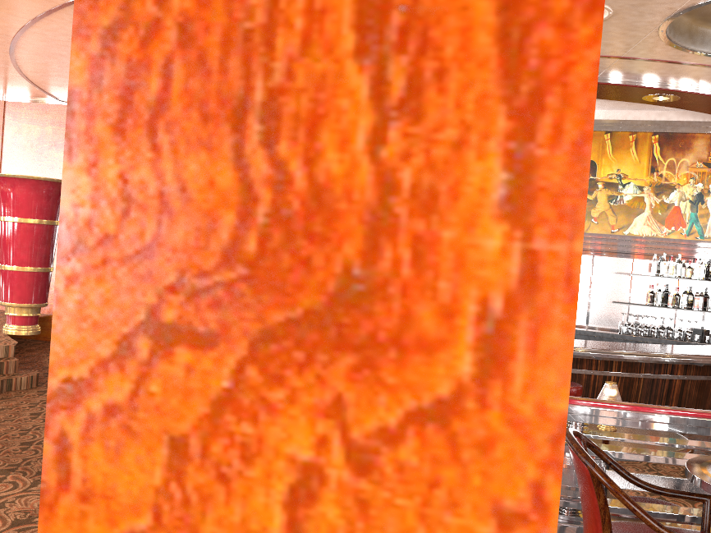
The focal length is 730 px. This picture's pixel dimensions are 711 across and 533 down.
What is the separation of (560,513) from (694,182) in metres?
7.17

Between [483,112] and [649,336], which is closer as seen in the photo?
[483,112]

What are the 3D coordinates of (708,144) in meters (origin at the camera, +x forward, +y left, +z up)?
(8.92, -4.36, 1.51)

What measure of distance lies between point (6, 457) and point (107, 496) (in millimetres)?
5804

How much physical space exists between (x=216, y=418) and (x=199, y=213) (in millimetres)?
133

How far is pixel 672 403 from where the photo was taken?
705 cm

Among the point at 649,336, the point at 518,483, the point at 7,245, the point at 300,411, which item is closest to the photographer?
the point at 518,483

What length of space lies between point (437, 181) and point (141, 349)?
221mm

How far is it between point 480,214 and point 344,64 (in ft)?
0.41

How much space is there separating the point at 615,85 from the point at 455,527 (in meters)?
7.18

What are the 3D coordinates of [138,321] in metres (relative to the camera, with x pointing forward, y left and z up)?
(0.48, 0.14, -0.04)

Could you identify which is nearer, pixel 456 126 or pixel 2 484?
pixel 456 126

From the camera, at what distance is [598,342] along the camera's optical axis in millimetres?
7243

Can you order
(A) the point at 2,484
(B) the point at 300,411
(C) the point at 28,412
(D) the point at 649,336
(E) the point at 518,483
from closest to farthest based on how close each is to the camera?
(E) the point at 518,483 → (B) the point at 300,411 → (A) the point at 2,484 → (C) the point at 28,412 → (D) the point at 649,336

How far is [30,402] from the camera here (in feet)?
23.9

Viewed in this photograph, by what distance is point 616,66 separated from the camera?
21.2 feet

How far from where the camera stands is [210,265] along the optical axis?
1.54ft

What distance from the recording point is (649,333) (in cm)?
914

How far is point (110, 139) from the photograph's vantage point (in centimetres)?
48

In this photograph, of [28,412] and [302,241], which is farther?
[28,412]

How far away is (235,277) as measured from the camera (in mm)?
465

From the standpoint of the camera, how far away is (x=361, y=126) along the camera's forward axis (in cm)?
45

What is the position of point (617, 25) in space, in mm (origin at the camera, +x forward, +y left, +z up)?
(5378, -1947, 1786)
